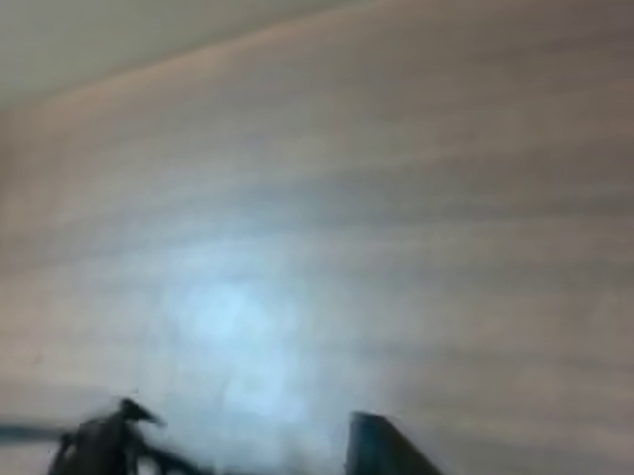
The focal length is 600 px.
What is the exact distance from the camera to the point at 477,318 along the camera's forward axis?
43.2 cm

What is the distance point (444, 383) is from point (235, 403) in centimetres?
17.6

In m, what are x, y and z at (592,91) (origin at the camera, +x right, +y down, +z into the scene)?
(0.193, -0.104, 0.443)

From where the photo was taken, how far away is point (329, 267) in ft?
1.641

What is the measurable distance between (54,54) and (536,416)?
2.109ft

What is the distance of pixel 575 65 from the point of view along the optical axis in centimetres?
45.5

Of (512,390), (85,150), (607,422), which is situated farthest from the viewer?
(85,150)

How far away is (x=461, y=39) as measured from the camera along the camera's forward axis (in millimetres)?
506

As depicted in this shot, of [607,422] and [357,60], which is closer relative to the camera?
[607,422]

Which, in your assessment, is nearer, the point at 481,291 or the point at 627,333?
the point at 627,333

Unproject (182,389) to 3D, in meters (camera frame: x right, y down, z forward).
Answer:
(-0.122, 0.136, 0.533)

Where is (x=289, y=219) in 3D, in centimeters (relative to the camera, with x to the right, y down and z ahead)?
(-2.6, -1.7, 53.4)

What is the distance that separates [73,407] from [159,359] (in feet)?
0.395

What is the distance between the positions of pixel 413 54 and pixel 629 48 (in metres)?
0.162

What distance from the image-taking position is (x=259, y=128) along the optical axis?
1.907ft

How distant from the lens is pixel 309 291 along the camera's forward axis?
50.1cm

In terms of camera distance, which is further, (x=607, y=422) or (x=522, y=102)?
(x=522, y=102)

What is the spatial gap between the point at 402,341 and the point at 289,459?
5.00 inches

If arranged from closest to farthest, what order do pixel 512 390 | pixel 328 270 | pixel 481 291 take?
pixel 512 390
pixel 481 291
pixel 328 270

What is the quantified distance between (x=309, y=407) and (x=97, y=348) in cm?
25.3

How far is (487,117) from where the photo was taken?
1.558 feet

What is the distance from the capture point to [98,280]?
0.626 m

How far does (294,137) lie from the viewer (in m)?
0.558
